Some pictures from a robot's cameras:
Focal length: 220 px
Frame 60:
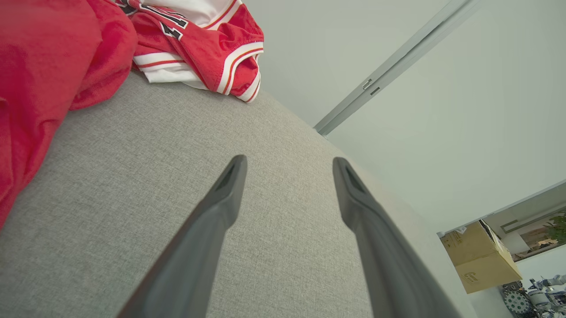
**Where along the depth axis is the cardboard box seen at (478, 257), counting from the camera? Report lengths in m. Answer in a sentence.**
Seen from the camera, the cardboard box seen at (478, 257) lies at a depth of 0.946 m.

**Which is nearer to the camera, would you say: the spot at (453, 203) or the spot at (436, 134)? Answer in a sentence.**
Measured from the camera, the closer of the spot at (453, 203) and the spot at (436, 134) is the spot at (436, 134).

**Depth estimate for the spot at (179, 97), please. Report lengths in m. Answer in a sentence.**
The z-distance from the camera to the spot at (179, 97) is 0.247 m.

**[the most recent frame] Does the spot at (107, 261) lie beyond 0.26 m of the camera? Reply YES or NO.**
NO

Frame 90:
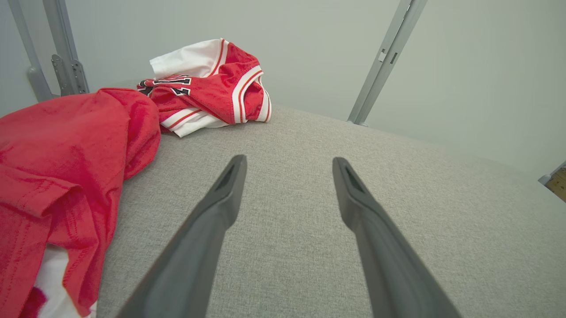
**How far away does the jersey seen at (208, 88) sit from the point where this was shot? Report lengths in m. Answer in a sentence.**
The picture puts the jersey seen at (208, 88) at a depth of 0.289 m.

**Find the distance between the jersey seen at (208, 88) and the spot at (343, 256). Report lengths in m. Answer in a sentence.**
Taking depth into account, the jersey seen at (208, 88) and the spot at (343, 256) are 0.259 m apart.

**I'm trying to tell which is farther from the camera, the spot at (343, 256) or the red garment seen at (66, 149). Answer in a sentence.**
For the spot at (343, 256) versus the red garment seen at (66, 149), the deeper object is the spot at (343, 256).

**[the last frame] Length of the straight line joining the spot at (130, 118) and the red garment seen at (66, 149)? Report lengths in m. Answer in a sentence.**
The distance separating the spot at (130, 118) and the red garment seen at (66, 149) is roughly 0.067 m.

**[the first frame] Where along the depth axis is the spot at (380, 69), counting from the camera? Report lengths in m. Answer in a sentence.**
The distance from the camera to the spot at (380, 69) is 0.642 m.

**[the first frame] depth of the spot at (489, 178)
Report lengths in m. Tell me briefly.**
The spot at (489, 178) sits 0.837 m from the camera.

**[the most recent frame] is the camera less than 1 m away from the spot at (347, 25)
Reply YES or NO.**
YES

